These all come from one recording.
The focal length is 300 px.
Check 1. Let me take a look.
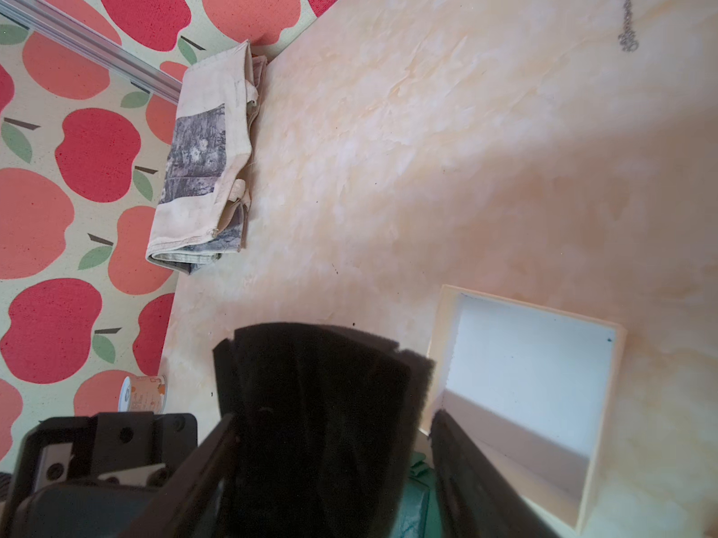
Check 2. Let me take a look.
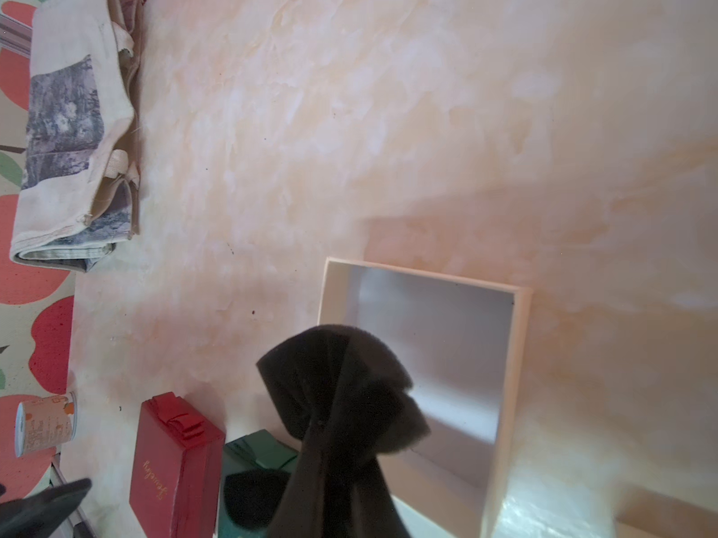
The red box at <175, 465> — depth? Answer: Around 8.2 inches
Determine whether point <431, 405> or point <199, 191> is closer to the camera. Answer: Point <431, 405>
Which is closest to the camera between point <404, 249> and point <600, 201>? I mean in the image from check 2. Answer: Point <600, 201>
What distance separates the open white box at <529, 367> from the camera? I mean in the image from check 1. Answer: Around 7.3 inches
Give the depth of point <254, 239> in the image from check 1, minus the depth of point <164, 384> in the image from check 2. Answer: 5.5 inches
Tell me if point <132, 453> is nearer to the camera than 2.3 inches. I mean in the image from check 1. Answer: No
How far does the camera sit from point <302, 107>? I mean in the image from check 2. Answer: Around 8.3 inches
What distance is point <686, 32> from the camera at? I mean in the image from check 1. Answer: Around 6.6 inches
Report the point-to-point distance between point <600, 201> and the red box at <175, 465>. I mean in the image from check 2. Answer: Around 11.2 inches
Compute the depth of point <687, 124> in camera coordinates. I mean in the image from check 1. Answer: Around 6.4 inches
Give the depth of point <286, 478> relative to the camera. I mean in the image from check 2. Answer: Around 4.9 inches
